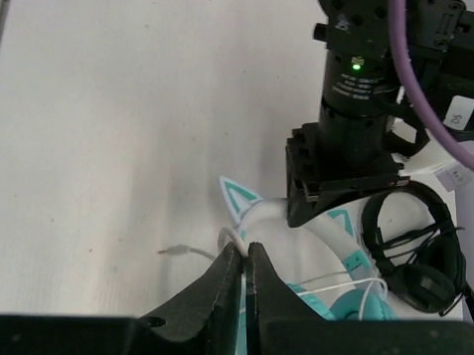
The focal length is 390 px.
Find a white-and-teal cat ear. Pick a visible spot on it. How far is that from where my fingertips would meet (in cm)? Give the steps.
Where the fingertips would meet: at (245, 252), depth ≈ 14.9 cm
White-and-teal cat ear: at (239, 198), depth ≈ 35.1 cm
Ahead = object depth - fingertip depth = 35.1 - 14.9 = 20.2 cm
Right of the fingertips ≈ -1.3 cm
Down from the fingertips ≈ -2.6 cm
Total distance = √(ahead² + right² + down²) = √(20.2² + (-1.3)² + (-2.6)²) = 20.4 cm
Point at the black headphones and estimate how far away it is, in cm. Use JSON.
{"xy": [430, 281], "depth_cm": 52.1}
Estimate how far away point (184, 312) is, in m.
0.082
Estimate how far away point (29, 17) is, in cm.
39.4
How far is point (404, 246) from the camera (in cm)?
59.7
